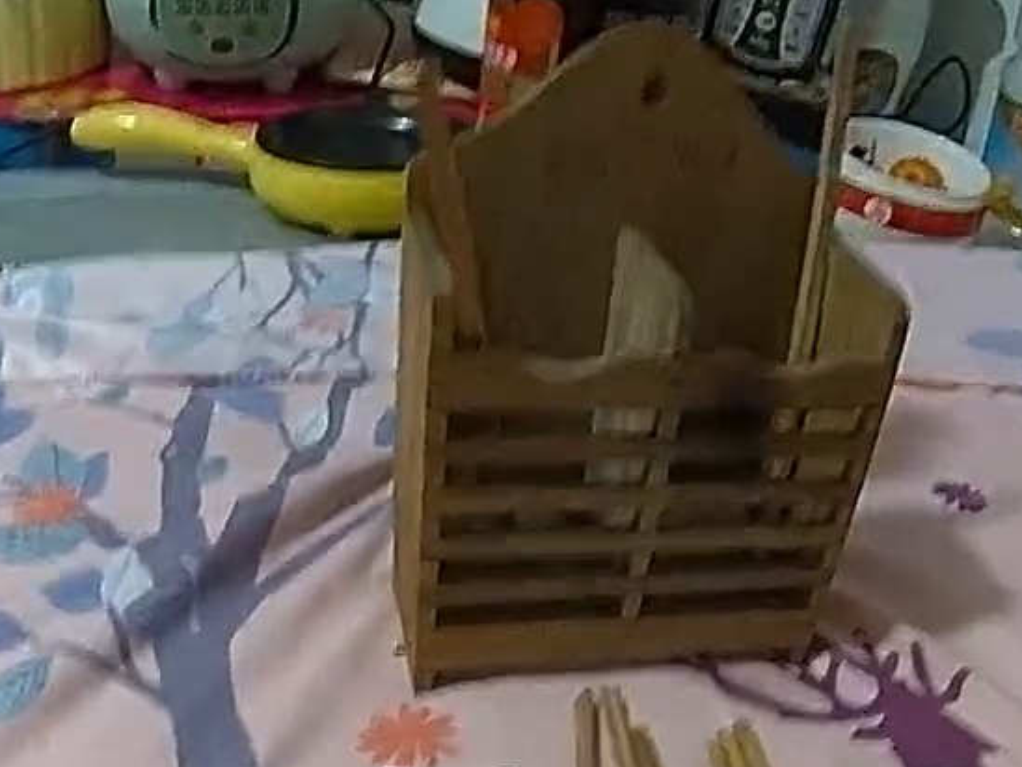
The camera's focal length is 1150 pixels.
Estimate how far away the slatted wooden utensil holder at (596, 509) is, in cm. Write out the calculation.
Real size ≈ 20.4 cm
Edges: (647, 664), (658, 27)
Size in pixels = √((658 − 647)² + (664 − 27)²) = 637 px
Distance from the camera = focal length × real size ÷ size in pixels = 1150 × 20.4 ÷ 637 = 36.8 cm
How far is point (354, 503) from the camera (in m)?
0.437
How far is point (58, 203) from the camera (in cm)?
70.6
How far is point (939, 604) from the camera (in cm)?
41.4
